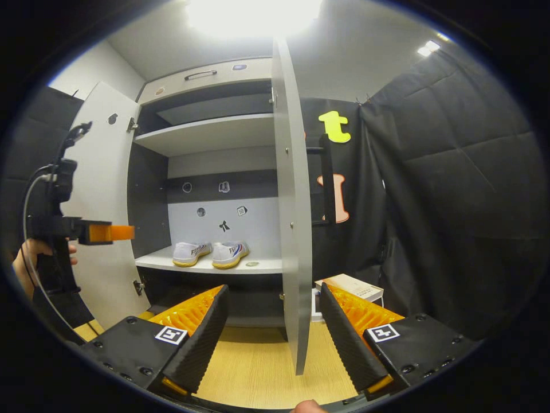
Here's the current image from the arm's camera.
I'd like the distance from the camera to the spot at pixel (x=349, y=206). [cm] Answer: Close to 103.8cm.
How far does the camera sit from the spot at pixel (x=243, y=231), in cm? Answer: It's roughly 71.1cm from the lens.
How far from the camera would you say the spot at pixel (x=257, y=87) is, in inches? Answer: Around 18.2in.
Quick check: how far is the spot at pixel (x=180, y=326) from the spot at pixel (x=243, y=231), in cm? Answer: About 64.3cm.
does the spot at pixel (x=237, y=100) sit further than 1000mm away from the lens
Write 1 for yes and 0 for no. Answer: 0
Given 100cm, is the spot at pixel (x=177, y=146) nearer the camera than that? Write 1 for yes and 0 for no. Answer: 1
